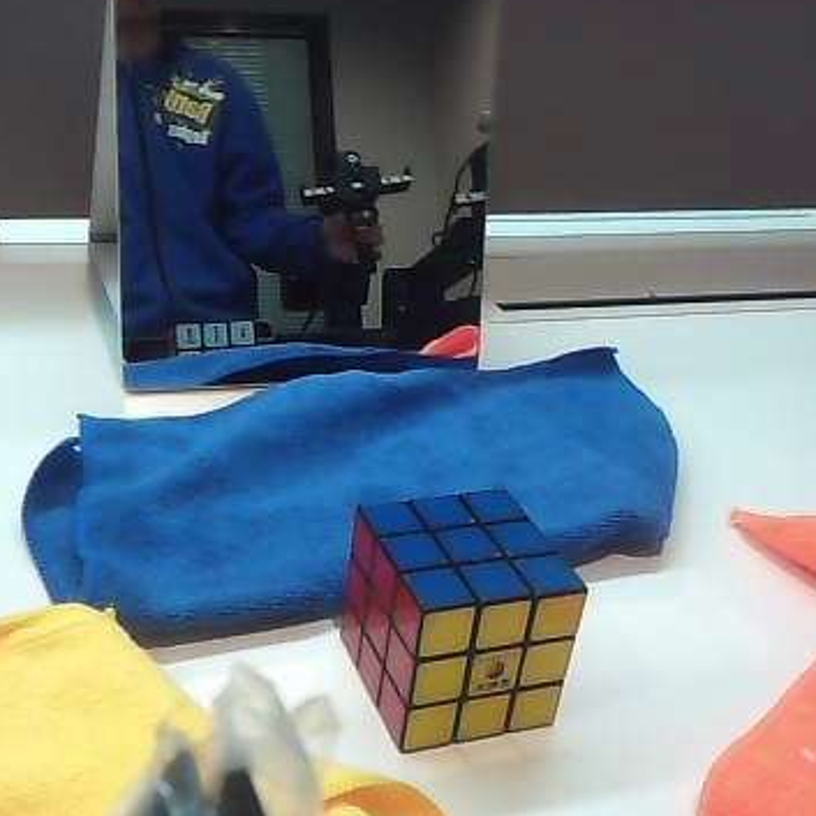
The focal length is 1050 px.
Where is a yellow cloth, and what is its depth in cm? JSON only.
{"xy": [12, 727], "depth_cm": 29.8}
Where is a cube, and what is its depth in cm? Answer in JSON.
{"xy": [463, 606], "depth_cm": 31.3}
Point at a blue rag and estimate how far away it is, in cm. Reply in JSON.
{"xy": [206, 523], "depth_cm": 41.7}
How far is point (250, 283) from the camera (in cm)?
54.6
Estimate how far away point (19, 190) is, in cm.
67.1
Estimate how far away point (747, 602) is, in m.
0.42
